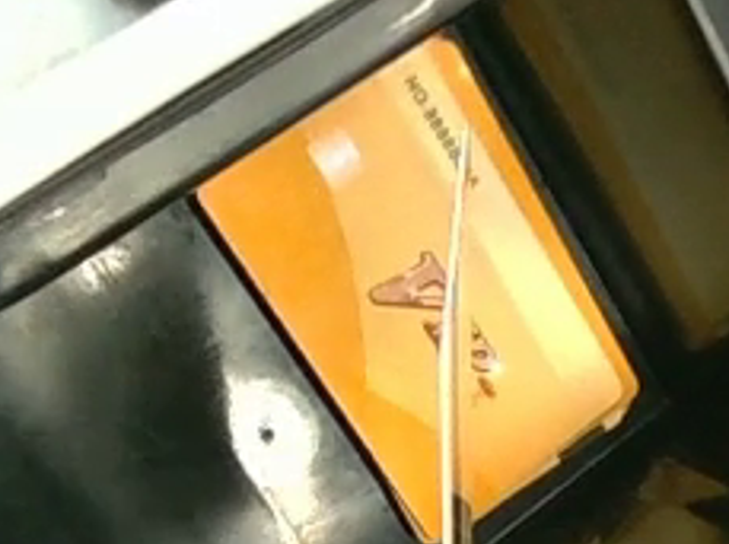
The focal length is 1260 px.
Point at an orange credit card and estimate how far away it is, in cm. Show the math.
Location: (339, 211)
Endpoints: (313, 368), (549, 216)
Size in the image = √((549 - 313)² + (368 - 216)²) = 281 px
Actual size ≈ 5.8 cm
Distance = focal length × actual size / size in the image = 1260 × 5.8 / 281 = 26.0 cm
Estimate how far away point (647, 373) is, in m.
0.281
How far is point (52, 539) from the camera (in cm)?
23.5
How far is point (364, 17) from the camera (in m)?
0.173
